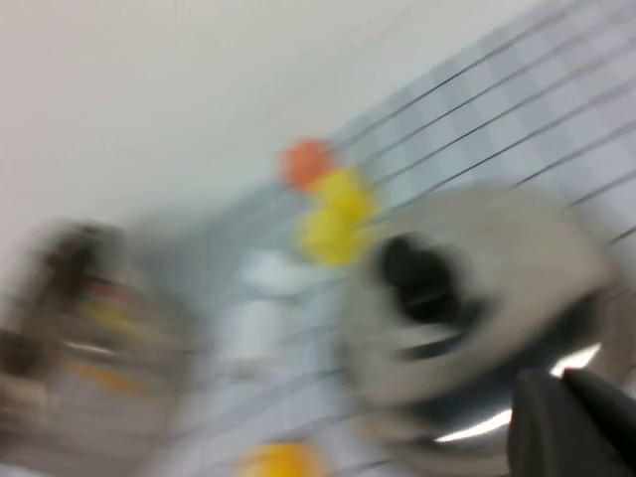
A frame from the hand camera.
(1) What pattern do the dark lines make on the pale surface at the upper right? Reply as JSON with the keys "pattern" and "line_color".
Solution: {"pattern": "grid", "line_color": "dark grey"}
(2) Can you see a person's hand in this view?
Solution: No, none visible.
(3) Guess how far point (188, 271) is from the lens.
Solution: about 691 millimetres
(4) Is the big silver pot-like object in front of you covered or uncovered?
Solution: Covered.
